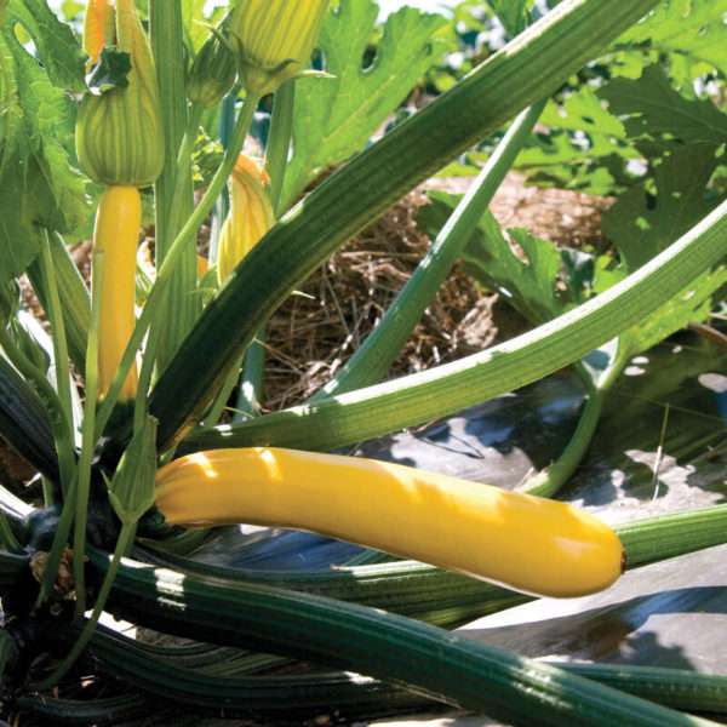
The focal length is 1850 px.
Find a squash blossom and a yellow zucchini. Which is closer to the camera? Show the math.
Squash blossom: at (244, 216), depth ≈ 89.3 cm
Yellow zucchini: at (396, 514), depth ≈ 74.5 cm
Depths: 74.5 < 89.3
Answer: yellow zucchini
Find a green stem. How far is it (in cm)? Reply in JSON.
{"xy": [379, 651], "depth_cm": 68.9}
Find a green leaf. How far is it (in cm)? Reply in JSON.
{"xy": [505, 261], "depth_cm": 103.8}
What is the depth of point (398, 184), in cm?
76.7
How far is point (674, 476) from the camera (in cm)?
95.0
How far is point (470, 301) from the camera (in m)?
1.276
